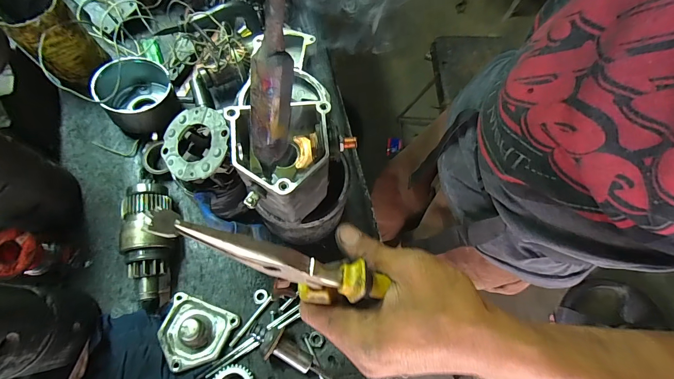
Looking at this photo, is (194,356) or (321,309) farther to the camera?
(194,356)

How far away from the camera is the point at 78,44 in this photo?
1.400ft

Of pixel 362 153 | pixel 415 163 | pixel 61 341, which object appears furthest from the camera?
pixel 362 153

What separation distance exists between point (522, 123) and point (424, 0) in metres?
1.883

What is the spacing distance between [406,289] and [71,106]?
1.733 feet

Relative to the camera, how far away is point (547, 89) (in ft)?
0.912

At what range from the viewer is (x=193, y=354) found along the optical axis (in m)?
0.365

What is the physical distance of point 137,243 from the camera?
1.202 ft

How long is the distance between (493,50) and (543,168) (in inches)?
33.62

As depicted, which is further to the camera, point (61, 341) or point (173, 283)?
point (173, 283)

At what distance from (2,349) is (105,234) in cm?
18.1

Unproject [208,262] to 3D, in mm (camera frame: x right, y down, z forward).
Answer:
(-164, 93, 417)

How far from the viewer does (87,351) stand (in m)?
0.344

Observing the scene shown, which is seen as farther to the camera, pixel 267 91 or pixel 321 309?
pixel 321 309

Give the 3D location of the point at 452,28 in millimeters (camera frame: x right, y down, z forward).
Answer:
(626, -872, 1766)

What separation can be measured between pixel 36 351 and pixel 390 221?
0.838 m

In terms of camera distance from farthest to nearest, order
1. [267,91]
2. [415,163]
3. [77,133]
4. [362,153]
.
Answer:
[362,153]
[415,163]
[77,133]
[267,91]

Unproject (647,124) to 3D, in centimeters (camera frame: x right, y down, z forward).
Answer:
(20.0, -4.2, 21.1)

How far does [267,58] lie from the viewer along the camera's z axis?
0.184 metres

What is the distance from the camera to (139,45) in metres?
0.506

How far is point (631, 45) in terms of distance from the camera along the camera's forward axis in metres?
0.205

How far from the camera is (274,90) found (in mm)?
192

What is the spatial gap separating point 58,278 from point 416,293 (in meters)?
0.422
